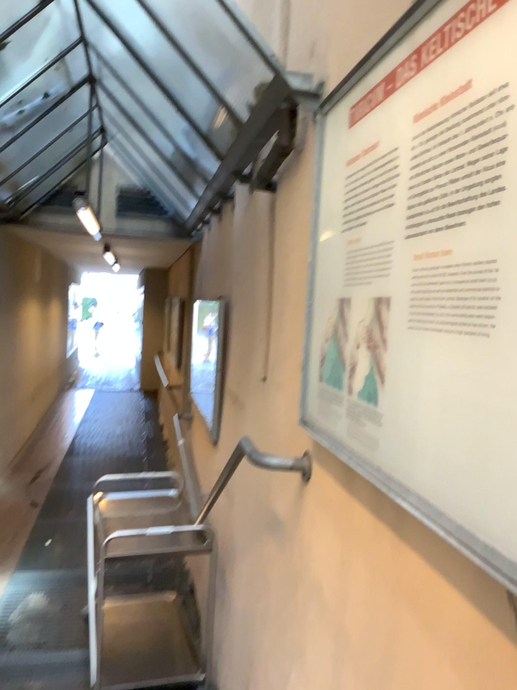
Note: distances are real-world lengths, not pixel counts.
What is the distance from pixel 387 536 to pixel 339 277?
59 cm

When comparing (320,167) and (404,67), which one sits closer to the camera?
(404,67)

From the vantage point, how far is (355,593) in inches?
50.8

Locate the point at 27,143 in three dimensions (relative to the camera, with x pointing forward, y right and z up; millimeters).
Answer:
(3859, -1562, 1342)

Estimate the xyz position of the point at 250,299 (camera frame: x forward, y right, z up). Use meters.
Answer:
(2.78, -0.04, 0.21)

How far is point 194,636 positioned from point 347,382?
8.09 ft

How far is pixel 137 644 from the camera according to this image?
9.68 ft

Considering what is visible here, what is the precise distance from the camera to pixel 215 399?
3553 millimetres

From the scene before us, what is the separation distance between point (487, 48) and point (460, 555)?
0.75 metres

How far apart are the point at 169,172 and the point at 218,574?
2478 mm

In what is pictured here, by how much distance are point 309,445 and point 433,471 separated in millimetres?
800

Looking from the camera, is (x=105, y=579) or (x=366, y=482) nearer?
(x=366, y=482)

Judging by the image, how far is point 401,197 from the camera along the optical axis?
41.9 inches

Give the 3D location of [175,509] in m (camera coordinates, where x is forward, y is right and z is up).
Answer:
(3.39, -0.50, -0.98)

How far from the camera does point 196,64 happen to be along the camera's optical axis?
2203mm

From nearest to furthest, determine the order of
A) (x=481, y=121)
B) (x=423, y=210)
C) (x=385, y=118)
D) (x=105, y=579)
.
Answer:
(x=481, y=121) < (x=423, y=210) < (x=385, y=118) < (x=105, y=579)

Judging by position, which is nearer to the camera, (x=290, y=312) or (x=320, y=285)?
(x=320, y=285)

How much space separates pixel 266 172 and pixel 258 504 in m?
1.31

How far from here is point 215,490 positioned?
7.89ft

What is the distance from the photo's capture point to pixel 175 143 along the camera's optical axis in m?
3.18

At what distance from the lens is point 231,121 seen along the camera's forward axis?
2344mm

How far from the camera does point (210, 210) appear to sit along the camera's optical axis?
13.7ft

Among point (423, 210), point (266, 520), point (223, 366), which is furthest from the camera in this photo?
point (223, 366)
